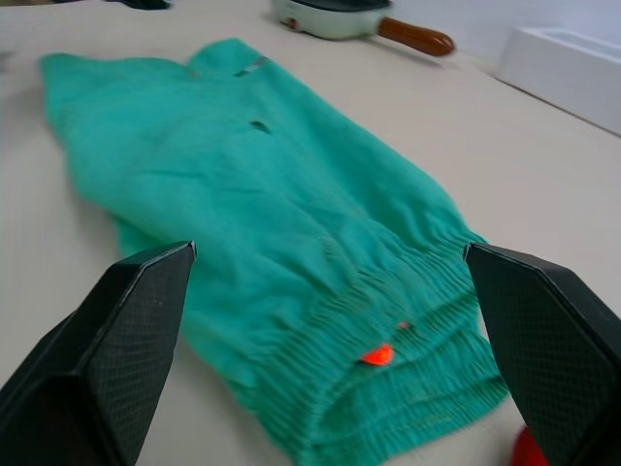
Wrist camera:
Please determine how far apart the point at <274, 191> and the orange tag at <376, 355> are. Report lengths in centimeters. 9.6 cm
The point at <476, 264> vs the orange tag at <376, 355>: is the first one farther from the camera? No
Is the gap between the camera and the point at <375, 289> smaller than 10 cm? No
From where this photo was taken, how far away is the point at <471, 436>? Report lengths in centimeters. 14.5 cm
